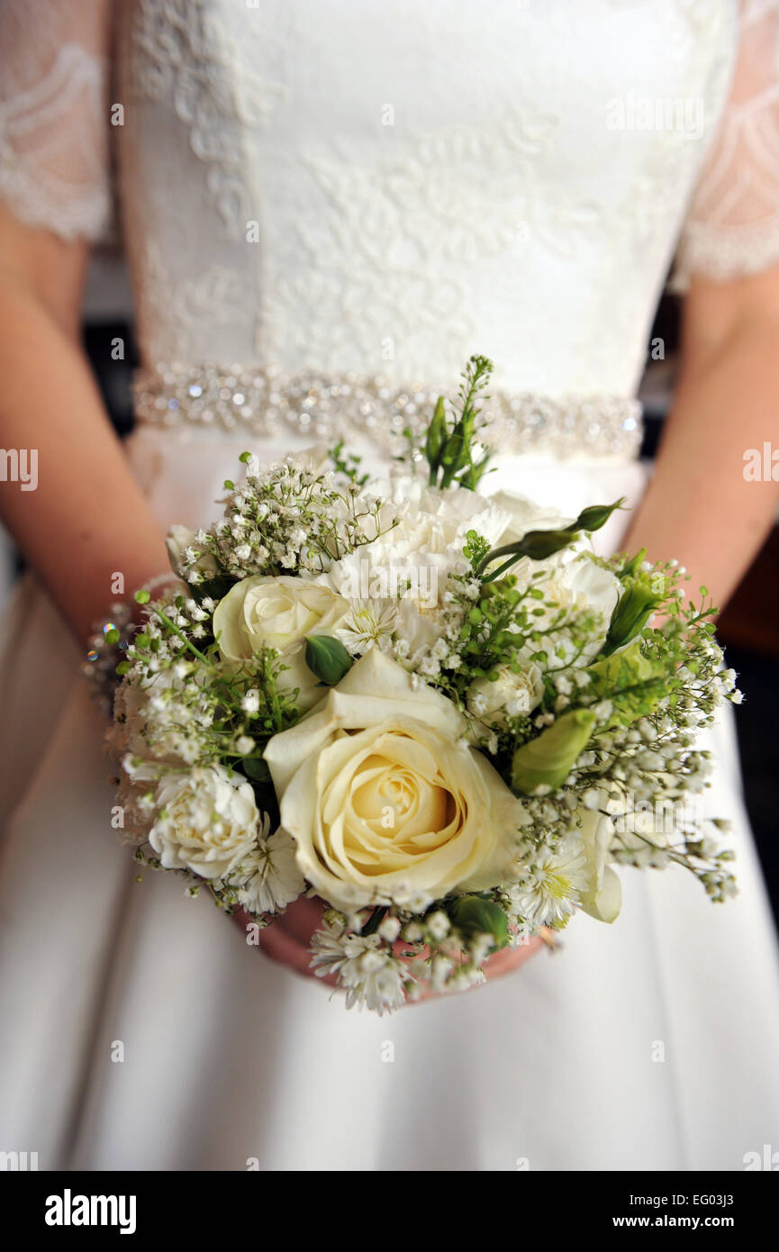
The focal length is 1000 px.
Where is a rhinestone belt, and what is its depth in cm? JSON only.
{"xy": [375, 410], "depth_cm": 59.3}
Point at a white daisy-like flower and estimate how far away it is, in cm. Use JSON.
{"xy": [361, 968], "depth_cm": 33.1}
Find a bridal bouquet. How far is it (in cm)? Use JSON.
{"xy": [417, 712], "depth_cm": 33.0}
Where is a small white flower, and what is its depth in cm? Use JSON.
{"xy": [552, 885], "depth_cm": 36.6}
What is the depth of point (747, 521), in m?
0.60
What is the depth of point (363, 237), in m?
0.58
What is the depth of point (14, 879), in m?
0.53
